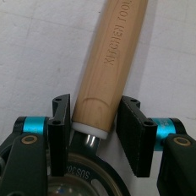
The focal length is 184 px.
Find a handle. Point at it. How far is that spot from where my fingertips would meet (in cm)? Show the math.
Where the fingertips would meet: pixel (92, 113), depth ≈ 11.4 cm
Handle: pixel (109, 55), depth ≈ 8.8 cm
Forward = object depth - fingertip depth = 8.8 - 11.4 = -2.6 cm
Right of the fingertips ≈ 0.6 cm
Down from the fingertips ≈ -3.0 cm
Total distance = √(forward² + right² + down²) = √((-2.6)² + 0.6² + (-3.0)²) = 4.0 cm
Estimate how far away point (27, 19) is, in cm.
11.7
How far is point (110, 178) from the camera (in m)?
0.08
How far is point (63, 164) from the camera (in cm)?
7.4
